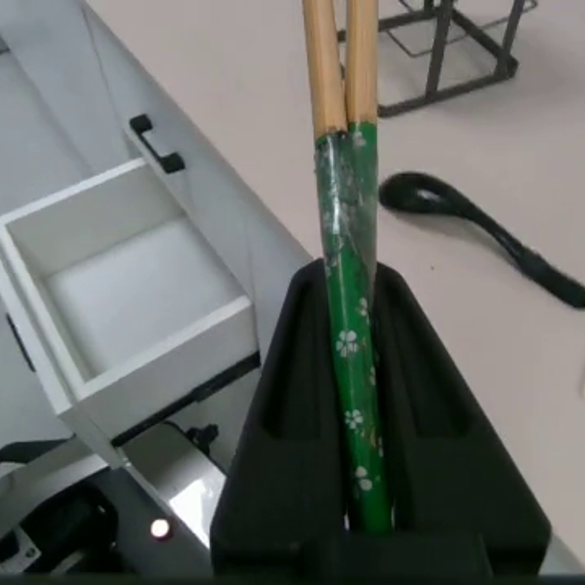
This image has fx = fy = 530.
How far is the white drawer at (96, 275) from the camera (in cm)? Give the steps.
Physical size ~ 35.0 cm
Opposite edges: (43, 199), (182, 397)
Size in the image = sqrt((182 - 43)**2 + (397 - 199)**2) = 242 px
Depth = focal length * physical size / size in the image = 530 * 35.0 / 242 = 76.7 cm
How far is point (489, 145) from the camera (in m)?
0.438
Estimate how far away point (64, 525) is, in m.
0.816
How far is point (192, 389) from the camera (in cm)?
74.8
